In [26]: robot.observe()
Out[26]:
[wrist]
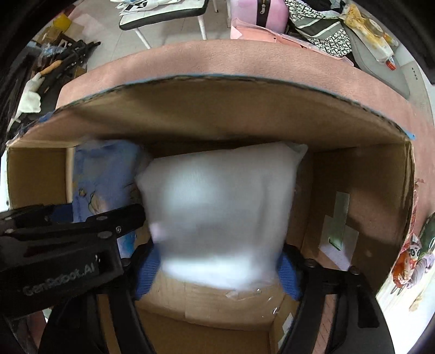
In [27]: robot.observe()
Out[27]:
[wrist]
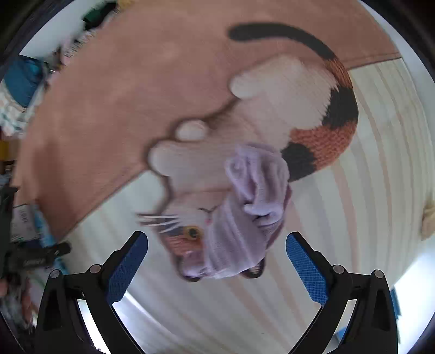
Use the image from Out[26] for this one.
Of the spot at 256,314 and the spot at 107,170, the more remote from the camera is the spot at 256,314.
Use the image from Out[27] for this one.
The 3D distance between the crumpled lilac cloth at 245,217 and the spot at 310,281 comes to 56 millimeters.
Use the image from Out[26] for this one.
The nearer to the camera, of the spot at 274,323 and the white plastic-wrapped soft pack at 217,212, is the white plastic-wrapped soft pack at 217,212.
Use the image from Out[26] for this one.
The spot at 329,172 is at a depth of 107 millimeters.
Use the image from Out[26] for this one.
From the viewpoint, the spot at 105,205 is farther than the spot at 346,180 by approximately 28 millimeters.
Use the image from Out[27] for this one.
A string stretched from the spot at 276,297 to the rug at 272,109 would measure 201 millimeters.
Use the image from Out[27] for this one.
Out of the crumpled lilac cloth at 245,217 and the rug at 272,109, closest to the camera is the crumpled lilac cloth.
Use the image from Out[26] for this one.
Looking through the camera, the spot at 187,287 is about 169 millimeters away.
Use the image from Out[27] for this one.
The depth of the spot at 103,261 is 169 millimeters.
